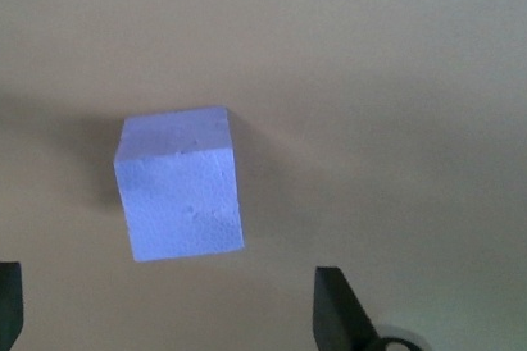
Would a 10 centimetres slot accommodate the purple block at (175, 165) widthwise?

Yes

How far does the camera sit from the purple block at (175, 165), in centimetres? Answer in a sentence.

The depth of the purple block at (175, 165) is 23.9 centimetres.

